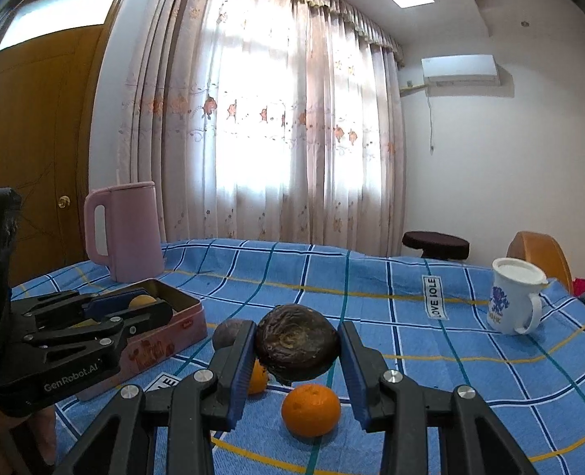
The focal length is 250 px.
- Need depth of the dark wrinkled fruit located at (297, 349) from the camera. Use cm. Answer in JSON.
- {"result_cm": 9.8}
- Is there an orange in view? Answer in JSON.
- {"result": true}
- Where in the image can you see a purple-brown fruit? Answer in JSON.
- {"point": [226, 334]}
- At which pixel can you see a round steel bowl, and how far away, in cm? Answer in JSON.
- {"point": null, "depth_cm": null}
